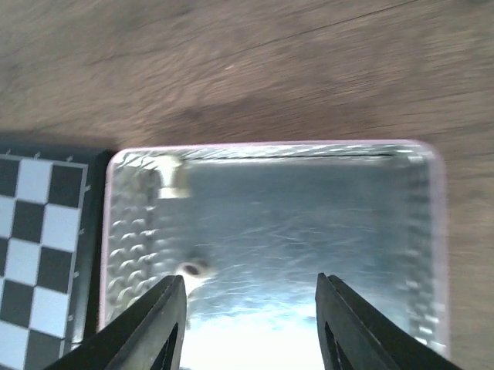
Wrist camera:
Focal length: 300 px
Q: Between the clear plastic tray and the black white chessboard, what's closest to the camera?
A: The clear plastic tray
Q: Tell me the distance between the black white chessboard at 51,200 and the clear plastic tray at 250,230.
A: 15.5 centimeters
